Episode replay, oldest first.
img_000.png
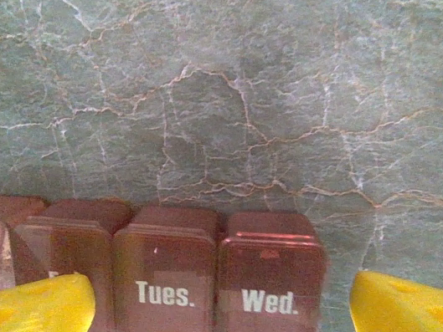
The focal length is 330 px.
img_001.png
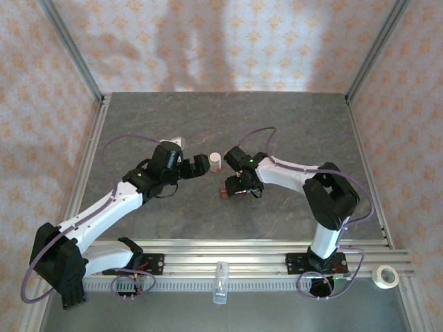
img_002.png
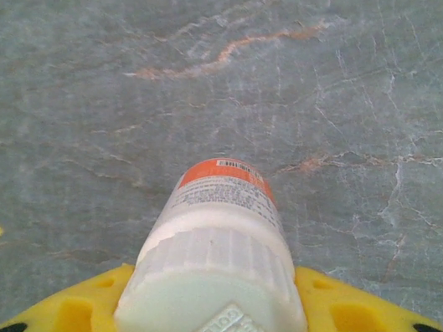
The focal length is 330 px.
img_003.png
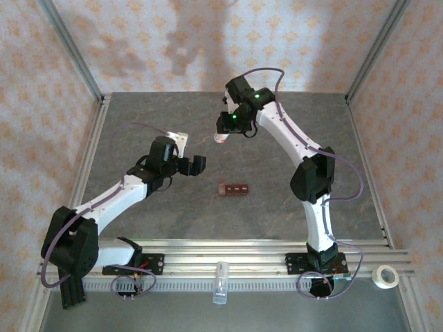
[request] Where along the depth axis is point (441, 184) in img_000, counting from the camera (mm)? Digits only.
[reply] 101
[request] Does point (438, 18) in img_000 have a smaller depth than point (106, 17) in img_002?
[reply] yes
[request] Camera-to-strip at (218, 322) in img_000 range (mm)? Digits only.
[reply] 90
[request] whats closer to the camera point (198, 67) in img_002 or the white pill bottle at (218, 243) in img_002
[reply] white pill bottle at (218, 243) in img_002
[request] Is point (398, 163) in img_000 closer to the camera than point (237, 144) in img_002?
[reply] yes
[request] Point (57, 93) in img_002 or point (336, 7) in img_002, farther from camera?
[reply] point (57, 93) in img_002
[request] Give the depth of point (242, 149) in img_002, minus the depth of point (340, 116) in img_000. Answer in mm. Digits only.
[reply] 173
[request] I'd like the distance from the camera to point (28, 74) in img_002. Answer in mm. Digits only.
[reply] 346
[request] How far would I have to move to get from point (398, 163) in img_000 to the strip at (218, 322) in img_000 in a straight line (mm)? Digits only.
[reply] 71
